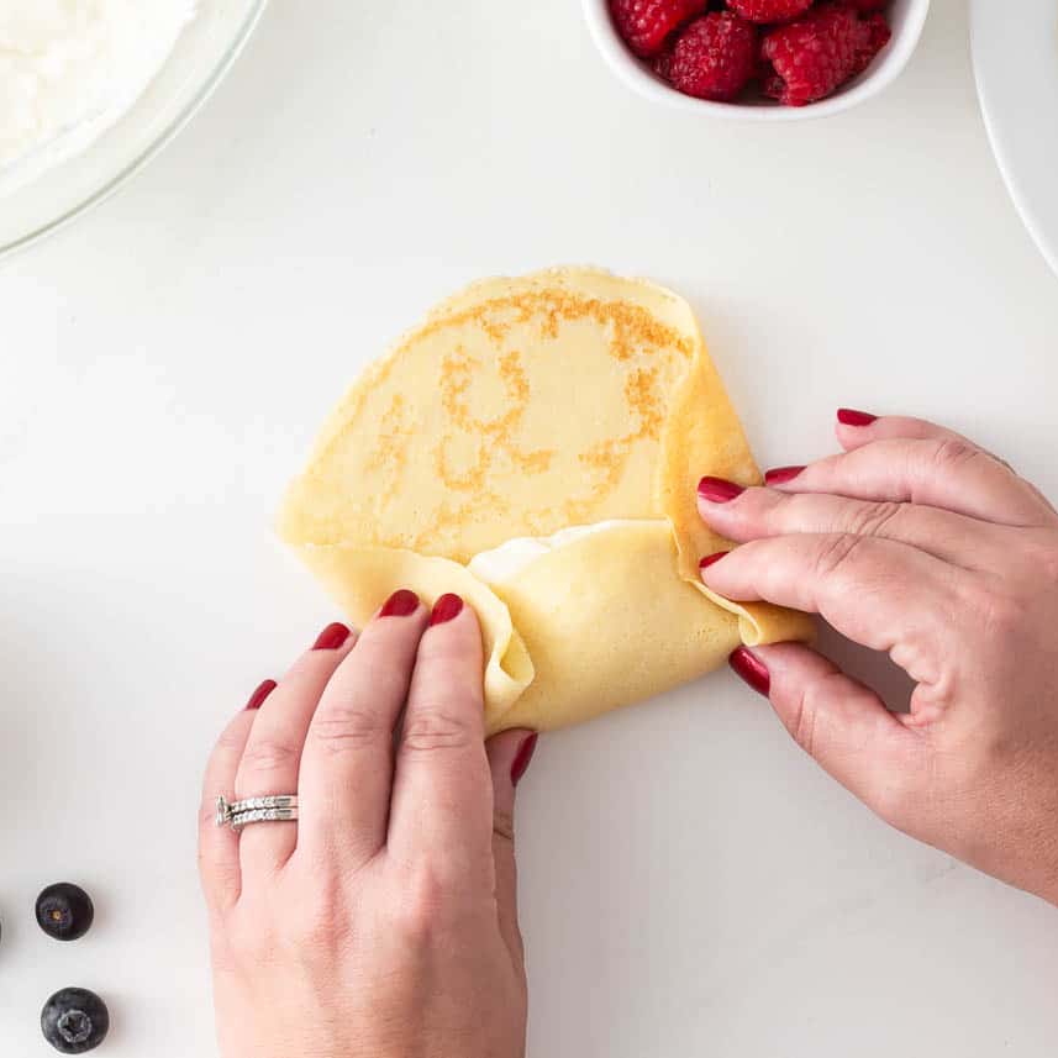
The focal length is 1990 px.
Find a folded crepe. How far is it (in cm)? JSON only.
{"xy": [538, 490], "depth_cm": 53.6}
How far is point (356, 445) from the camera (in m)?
0.538
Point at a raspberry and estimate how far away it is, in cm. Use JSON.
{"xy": [711, 57], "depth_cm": 50.7}
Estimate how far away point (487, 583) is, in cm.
52.4
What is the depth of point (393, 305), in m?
0.544
